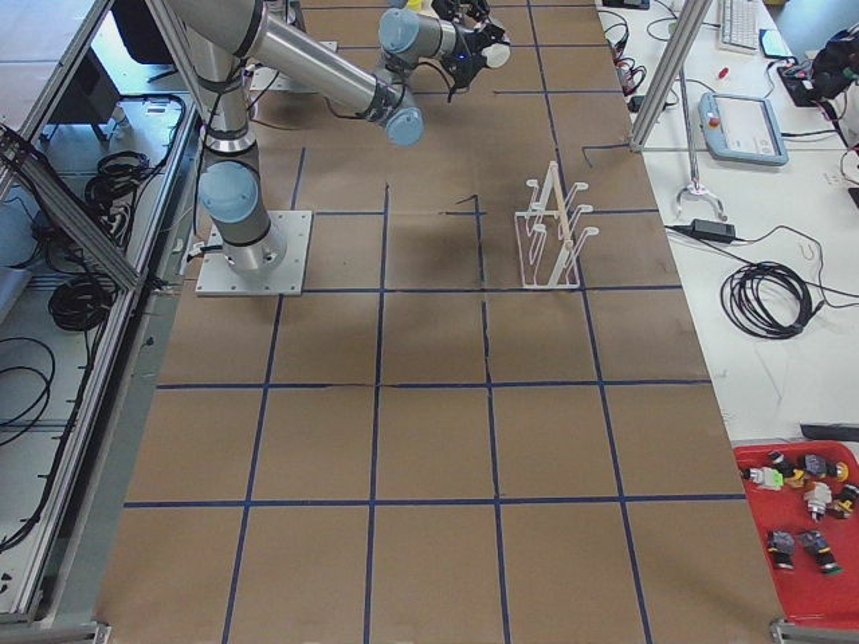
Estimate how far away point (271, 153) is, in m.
1.414
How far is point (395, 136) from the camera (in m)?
0.968
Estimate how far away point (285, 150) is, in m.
1.414
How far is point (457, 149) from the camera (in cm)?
141.6
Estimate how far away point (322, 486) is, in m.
0.960
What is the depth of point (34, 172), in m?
1.469
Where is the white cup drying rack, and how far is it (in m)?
(563, 243), 1.027 m
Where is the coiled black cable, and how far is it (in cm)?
(765, 298), 124.1 cm
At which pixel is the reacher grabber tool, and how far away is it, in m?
(695, 189), 1.412 m
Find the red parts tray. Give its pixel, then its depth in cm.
(804, 494), 100.0 cm
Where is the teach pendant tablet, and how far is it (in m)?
(745, 129), 1.524 m
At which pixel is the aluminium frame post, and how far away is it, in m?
(689, 26), 1.099 m
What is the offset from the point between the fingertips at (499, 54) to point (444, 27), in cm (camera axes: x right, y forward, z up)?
-13.5, -16.6, -3.3
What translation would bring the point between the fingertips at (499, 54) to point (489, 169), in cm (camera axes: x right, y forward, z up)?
0.1, 21.2, -20.9
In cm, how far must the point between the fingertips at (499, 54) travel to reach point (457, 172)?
31.4
